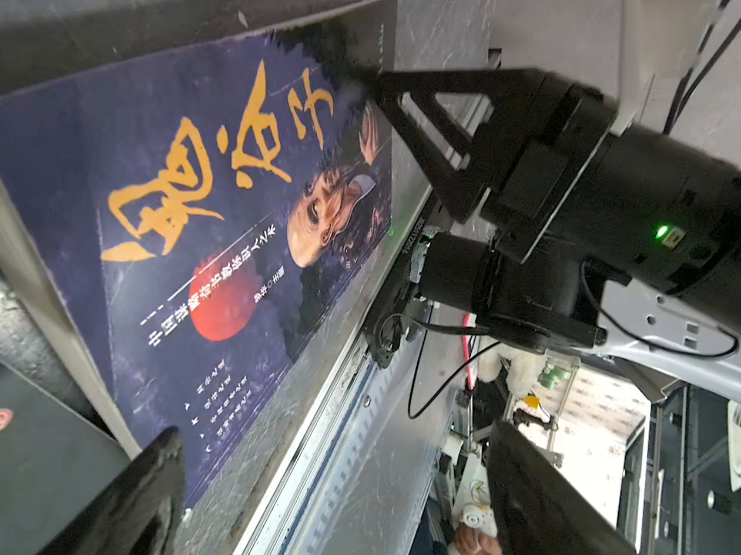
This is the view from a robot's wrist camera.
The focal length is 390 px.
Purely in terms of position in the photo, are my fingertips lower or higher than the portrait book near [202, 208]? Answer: lower
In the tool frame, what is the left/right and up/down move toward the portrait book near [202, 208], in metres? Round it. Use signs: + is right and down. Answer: [-0.05, -0.03]
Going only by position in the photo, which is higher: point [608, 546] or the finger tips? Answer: the finger tips
